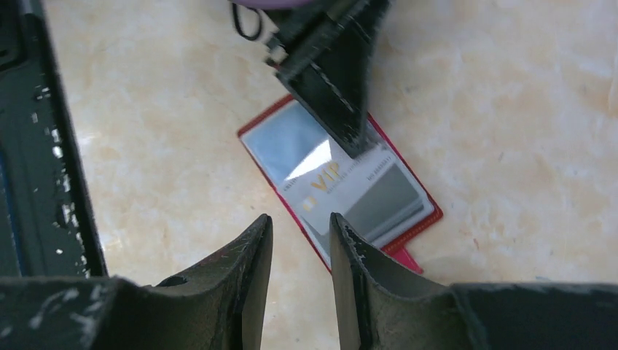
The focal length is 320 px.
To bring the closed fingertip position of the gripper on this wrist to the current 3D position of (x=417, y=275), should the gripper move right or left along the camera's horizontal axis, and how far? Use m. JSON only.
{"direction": "right", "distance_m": 0.032}

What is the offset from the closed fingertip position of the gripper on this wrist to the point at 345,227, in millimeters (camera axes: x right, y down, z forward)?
(18, -1, -24)

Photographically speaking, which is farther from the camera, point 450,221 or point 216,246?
point 216,246

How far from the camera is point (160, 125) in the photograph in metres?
0.293

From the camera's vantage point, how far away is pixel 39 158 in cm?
30.3

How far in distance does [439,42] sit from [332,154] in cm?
13.3

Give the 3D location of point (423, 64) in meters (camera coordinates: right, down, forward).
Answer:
(0.097, -0.096, 0.267)

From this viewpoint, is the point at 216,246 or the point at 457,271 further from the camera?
the point at 216,246

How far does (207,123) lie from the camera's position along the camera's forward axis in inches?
11.32

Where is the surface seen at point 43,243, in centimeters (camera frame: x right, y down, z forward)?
(-25.3, 6.3, 29.6)

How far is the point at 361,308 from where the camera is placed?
66 millimetres

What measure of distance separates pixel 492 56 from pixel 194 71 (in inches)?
10.28

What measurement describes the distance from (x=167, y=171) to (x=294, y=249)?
0.448ft

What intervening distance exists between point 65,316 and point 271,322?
10.36 inches

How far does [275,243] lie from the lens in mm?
273

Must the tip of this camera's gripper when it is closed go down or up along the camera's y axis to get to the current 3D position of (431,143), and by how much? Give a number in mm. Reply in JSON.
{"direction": "up", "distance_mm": 49}

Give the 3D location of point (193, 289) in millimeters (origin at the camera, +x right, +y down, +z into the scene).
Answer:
(-24, 23, 65)

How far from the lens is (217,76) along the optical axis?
28.9cm

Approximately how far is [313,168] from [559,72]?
215 mm

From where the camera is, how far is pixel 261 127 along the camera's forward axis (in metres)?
0.268

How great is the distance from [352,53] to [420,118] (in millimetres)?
93

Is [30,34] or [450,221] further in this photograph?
[30,34]

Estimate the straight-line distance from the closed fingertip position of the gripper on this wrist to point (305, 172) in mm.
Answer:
113

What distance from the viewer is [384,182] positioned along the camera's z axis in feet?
0.813

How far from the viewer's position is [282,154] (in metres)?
0.266
